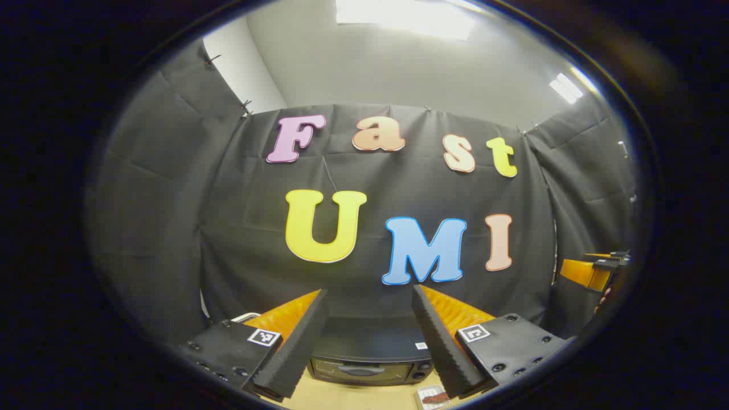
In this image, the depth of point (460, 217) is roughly 0.712 m.
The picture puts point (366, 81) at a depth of 1.598 m.
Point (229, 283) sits 0.620 m from the camera.
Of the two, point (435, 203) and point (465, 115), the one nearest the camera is point (435, 203).
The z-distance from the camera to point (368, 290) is 0.635 m.
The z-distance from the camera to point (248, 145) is 0.826 m.
